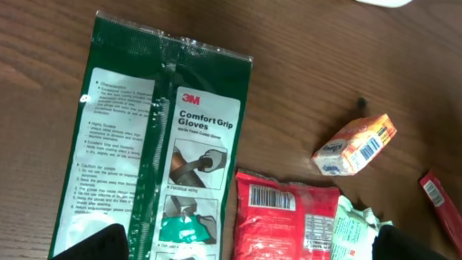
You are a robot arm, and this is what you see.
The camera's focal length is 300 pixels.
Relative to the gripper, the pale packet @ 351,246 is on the right.
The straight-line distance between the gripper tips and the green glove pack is 17.1 centimeters.
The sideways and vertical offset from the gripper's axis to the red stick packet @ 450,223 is 25.7 centimeters right and 18.8 centimeters down.
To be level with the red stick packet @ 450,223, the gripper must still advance 21.5 centimeters.
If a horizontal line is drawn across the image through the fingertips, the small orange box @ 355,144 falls above it.
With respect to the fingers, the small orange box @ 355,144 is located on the right.
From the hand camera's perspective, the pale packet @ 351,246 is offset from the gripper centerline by 15.6 centimeters down.
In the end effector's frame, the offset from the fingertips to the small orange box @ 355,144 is 10.1 centimeters right, 5.6 centimeters down and 17.6 centimeters forward.
